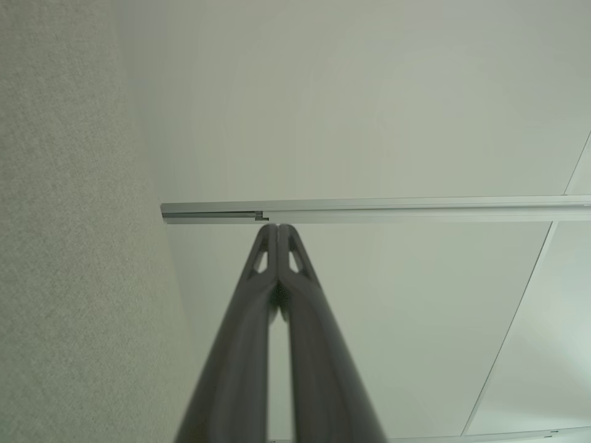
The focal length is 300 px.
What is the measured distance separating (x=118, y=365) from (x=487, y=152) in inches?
26.92

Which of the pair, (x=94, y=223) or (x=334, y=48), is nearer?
(x=94, y=223)

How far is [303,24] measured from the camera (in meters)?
0.486

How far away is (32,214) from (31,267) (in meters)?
0.033

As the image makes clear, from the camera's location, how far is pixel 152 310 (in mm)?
344

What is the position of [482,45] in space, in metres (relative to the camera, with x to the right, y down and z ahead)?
(0.323, -0.303, 0.510)

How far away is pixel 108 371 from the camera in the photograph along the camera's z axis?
25.1cm

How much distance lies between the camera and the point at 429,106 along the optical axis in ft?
1.804

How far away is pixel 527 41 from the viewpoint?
1.670 ft

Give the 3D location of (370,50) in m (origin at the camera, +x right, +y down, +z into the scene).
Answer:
(0.127, -0.291, 0.504)

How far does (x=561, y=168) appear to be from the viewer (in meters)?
0.618

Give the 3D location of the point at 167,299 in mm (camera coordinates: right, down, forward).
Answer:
(-170, 104, 398)

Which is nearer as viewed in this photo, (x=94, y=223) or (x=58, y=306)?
(x=58, y=306)

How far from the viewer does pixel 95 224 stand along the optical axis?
0.238m

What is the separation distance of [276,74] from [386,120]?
0.713 feet

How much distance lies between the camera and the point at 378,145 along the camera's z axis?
580 millimetres

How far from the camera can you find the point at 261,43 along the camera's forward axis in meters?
0.496

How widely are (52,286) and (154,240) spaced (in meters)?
0.169

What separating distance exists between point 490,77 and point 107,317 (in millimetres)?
675

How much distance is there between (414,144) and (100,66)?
0.518m

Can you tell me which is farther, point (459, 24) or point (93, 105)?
point (459, 24)

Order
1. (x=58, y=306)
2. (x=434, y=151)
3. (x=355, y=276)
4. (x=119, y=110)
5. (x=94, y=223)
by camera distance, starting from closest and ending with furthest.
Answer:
1. (x=58, y=306)
2. (x=94, y=223)
3. (x=119, y=110)
4. (x=434, y=151)
5. (x=355, y=276)

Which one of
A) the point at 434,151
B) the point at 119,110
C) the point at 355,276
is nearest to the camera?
the point at 119,110
